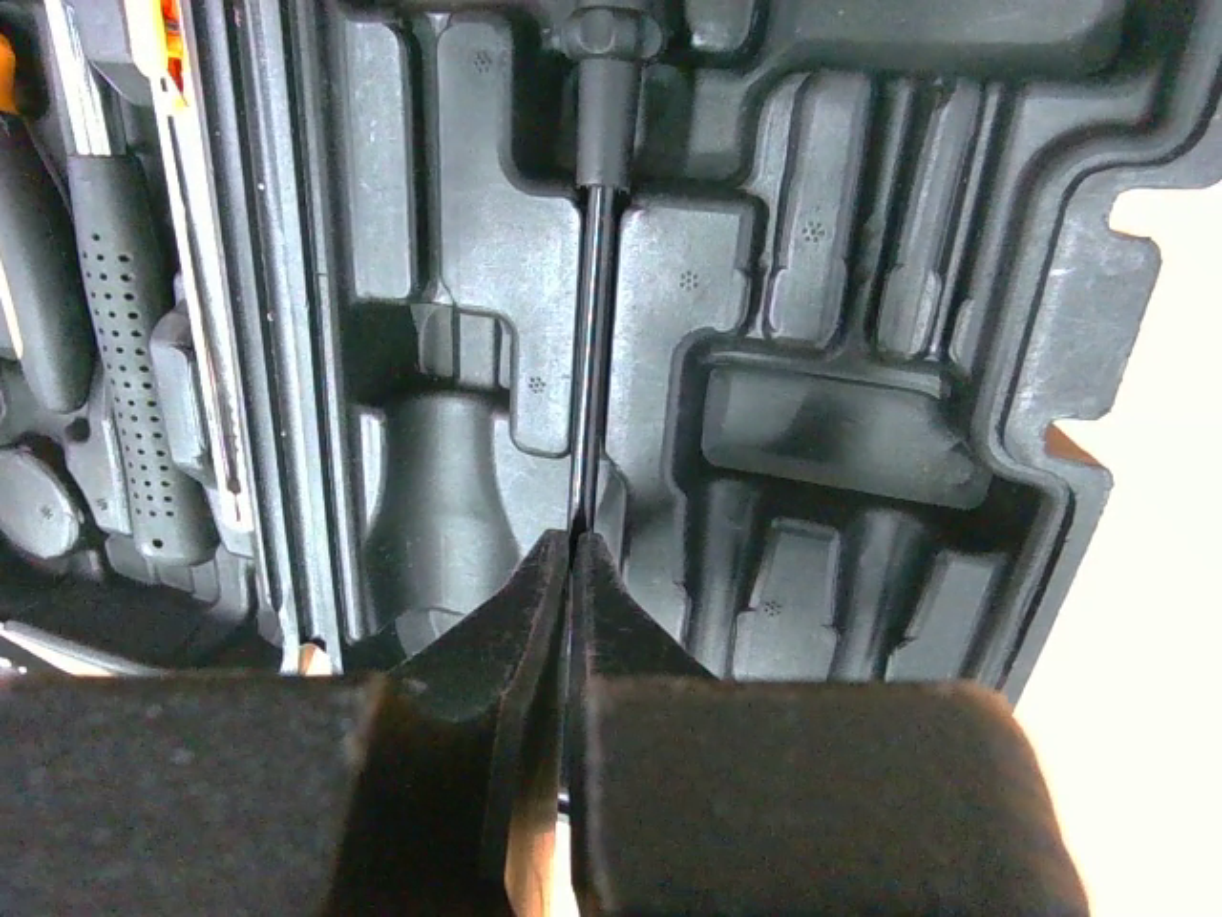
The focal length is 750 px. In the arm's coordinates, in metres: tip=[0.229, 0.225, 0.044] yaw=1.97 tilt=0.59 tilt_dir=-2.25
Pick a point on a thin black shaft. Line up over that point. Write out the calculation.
Thin black shaft: pixel (594, 342)
Going straight down, the gripper lands at: (582, 539)
Error right in the picture ≈ 0.005 m
Error up in the picture ≈ 0.042 m
Picture right, in the arm's axes = (cos(yaw), sin(yaw)) = (cos(1.97), sin(1.97)) = (-0.389, 0.921)
Picture up, in the arm's axes = (-sin(yaw), cos(yaw)) = (-0.921, -0.389)
Move = error right * picture right + error up * picture up = 0.005 * (-0.389, 0.921) + 0.042 * (-0.921, -0.389) = (-0.041, -0.012) m
Target = tip + move = (0.229, 0.225) + (-0.041, -0.012) = (0.188, 0.213) m
Distance to move = sqrt((-0.041)^2 + (-0.012)^2) = 0.043 m
Lined up before moving (within 0.02 m)? 0.043 >= 0.02, so no
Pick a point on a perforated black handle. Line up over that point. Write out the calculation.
Perforated black handle: pixel (125, 325)
Going straight down, the gripper lands at: (582, 539)
Error right in the picture ≈ -0.114 m
Error up in the picture ≈ 0.038 m
Picture right, in the arm's axes = (cos(yaw), sin(yaw)) = (cos(1.97), sin(1.97)) = (-0.389, 0.921)
Picture up, in the arm's axes = (-sin(yaw), cos(yaw)) = (-0.921, -0.389)
Move = error right * picture right + error up * picture up = -0.114 * (-0.389, 0.921) + 0.038 * (-0.921, -0.389) = (0.009, -0.120) m
Target = tip + move = (0.229, 0.225) + (0.009, -0.120) = (0.238, 0.105) m
Distance to move = sqrt(0.009^2 + (-0.120)^2) = 0.120 m
Lined up before moving (within 0.02 m)? 0.120 >= 0.02, so no
